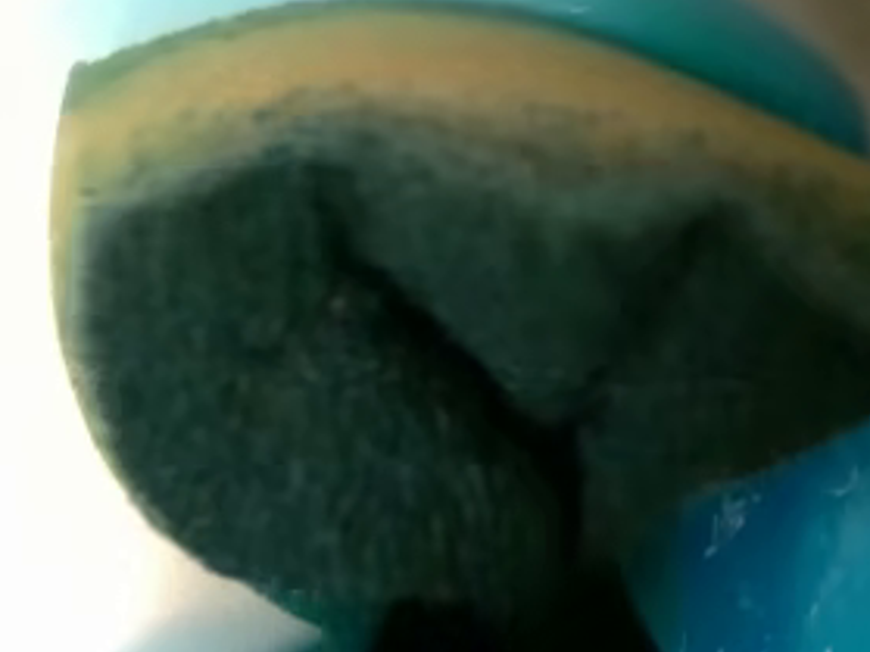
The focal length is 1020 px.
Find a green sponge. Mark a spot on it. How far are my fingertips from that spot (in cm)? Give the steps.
Where the fingertips would meet: at (511, 588), depth ≈ 9.5 cm
Green sponge: at (481, 288), depth ≈ 9.2 cm
Ahead = object depth − fingertip depth = 9.2 − 9.5 = -0.3 cm
Right of the fingertips ≈ -0.3 cm
Down from the fingertips ≈ -2.8 cm
Total distance = √(ahead² + right² + down²) = √((-0.3)² + (-0.3)² + (-2.8)²) = 2.8 cm
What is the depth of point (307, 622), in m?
0.095
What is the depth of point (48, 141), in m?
0.083
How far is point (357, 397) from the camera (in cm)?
9.0
